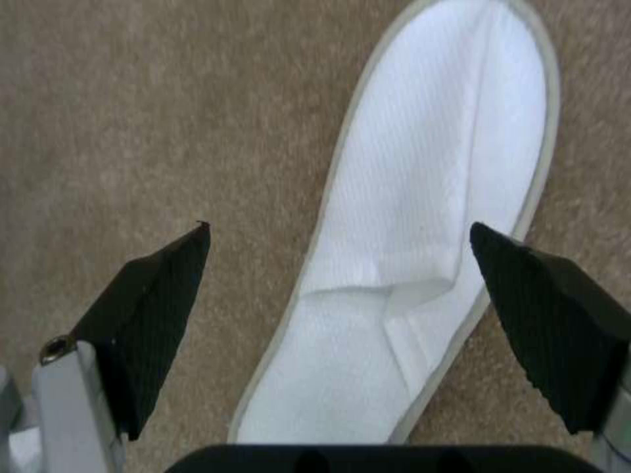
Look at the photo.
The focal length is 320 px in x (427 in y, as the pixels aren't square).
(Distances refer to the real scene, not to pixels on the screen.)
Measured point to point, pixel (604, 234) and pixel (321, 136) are 21.0 centimetres apart.
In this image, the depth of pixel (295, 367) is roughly 25.2 centimetres.
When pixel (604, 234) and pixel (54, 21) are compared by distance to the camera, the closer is pixel (604, 234).
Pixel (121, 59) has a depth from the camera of 37.4 centimetres.
